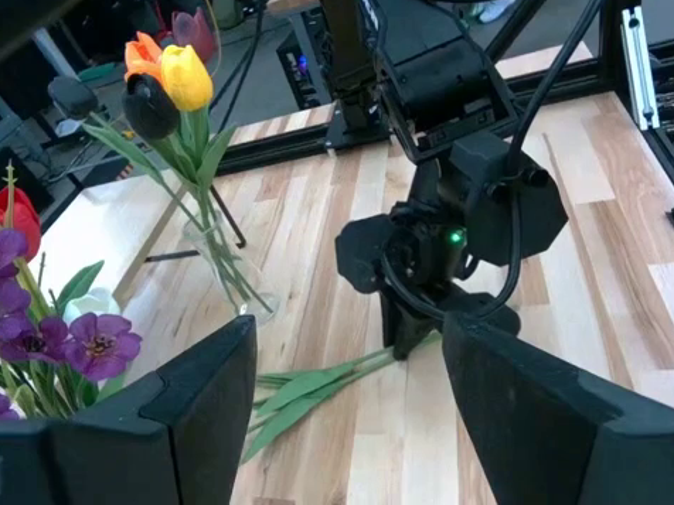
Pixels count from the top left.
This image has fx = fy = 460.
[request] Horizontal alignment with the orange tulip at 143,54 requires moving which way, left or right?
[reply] left
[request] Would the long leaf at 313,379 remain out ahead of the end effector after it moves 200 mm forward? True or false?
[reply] true
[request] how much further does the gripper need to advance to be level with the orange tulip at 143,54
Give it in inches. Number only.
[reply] 10.7
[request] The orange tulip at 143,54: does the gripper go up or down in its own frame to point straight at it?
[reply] up
